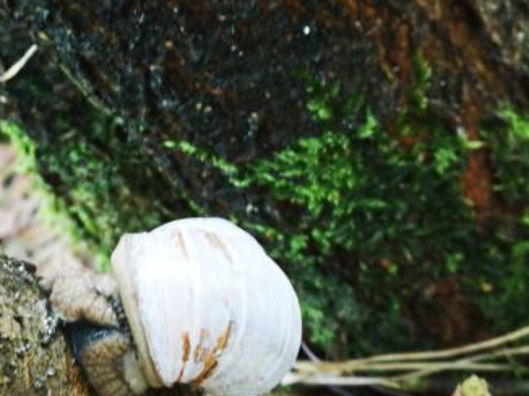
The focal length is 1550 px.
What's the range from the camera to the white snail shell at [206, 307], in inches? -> 10.9 inches or so.
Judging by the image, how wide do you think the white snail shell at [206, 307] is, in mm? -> Probably around 39 millimeters.
